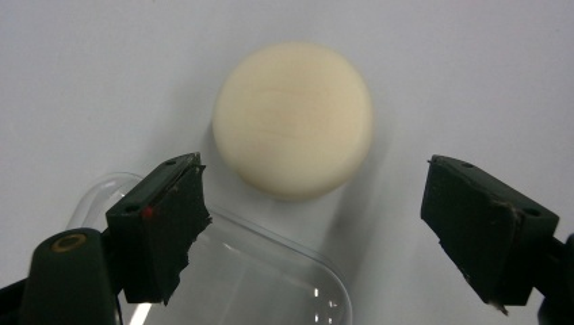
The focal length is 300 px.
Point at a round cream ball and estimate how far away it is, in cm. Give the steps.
Pixel: (294, 121)
Endpoints: (235, 68), (355, 171)
Apparent size = sqrt((355 - 235)^2 + (171 - 68)^2) = 158 px
Actual size: about 6.4 cm
Distance = focal length * actual size / apparent size = 300 * 6.4 / 158 = 12.2 cm
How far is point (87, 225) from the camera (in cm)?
15.4
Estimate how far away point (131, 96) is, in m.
0.163
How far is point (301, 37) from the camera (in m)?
0.158
